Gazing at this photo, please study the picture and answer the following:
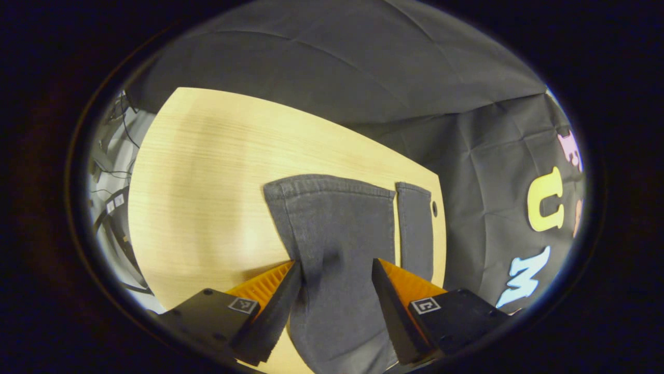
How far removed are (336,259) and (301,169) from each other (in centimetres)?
14.3

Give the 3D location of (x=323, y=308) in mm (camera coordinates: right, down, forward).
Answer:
(-11, 171, 156)

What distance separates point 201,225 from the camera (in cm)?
11.8

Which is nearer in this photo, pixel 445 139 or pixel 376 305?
pixel 376 305

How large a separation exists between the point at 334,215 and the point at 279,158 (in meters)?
0.11

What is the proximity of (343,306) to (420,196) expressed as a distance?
0.39 meters

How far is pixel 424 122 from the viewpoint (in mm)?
1021

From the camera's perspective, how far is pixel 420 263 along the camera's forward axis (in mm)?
359

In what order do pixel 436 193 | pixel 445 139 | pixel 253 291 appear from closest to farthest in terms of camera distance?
1. pixel 253 291
2. pixel 436 193
3. pixel 445 139

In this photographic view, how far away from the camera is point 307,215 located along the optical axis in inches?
7.39

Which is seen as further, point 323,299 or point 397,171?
point 397,171

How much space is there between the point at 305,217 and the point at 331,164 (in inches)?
4.16

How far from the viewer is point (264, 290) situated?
81 millimetres

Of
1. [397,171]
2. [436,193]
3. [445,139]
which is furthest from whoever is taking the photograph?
[445,139]

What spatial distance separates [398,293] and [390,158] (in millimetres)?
359

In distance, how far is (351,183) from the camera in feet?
0.84

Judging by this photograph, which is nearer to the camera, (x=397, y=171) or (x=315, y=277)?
(x=315, y=277)

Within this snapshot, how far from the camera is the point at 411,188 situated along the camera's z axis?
397mm

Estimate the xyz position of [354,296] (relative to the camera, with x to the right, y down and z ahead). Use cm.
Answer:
(3.3, 18.0, 19.3)

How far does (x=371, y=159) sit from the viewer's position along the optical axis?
0.32 meters

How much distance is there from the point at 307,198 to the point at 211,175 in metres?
0.11

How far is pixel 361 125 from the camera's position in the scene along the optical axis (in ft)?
3.49

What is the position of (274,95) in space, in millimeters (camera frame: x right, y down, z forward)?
(-289, -528, 668)
